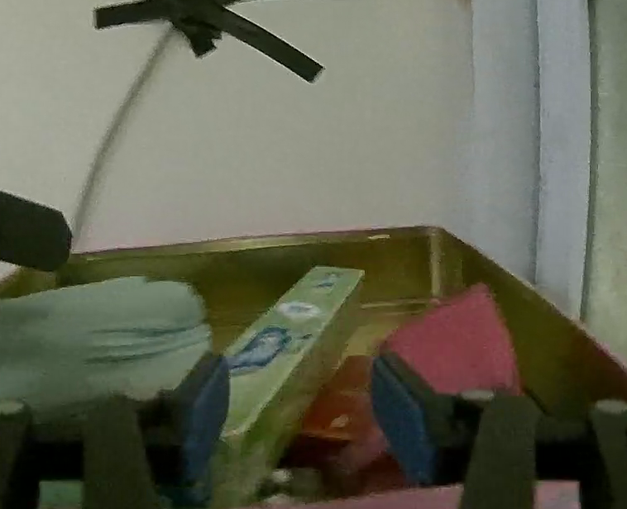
How far back from the lens is pixel x=49, y=84? Report lengths in inches. Format: JSON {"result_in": 18.2}
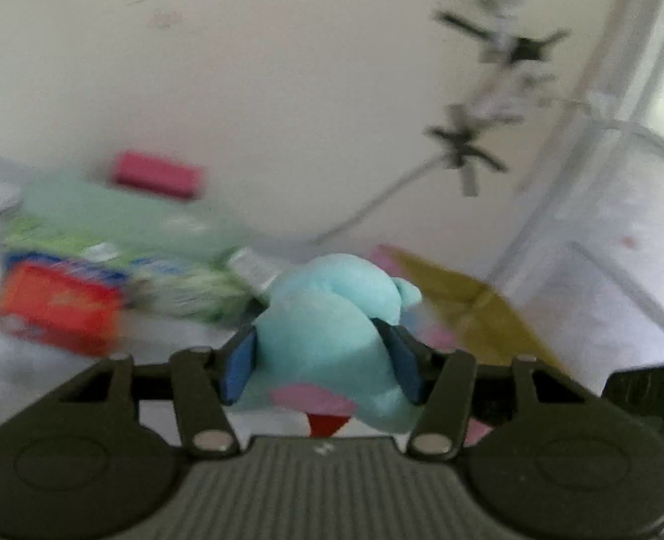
How far back from the lens is pixel x=204, y=449? Report lengths in inches. Format: JSON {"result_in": 2.4}
